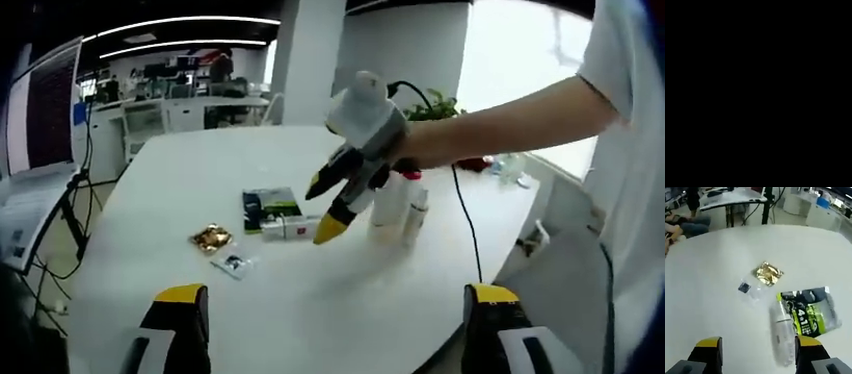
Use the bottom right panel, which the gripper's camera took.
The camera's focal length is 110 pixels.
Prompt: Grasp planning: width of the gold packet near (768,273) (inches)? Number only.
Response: 2.6

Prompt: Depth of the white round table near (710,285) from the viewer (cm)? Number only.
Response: 23.6

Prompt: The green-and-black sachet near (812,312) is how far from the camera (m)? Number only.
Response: 0.219

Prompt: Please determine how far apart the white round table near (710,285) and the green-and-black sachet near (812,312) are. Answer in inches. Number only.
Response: 9.7

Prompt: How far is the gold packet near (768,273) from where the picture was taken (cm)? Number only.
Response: 26.8

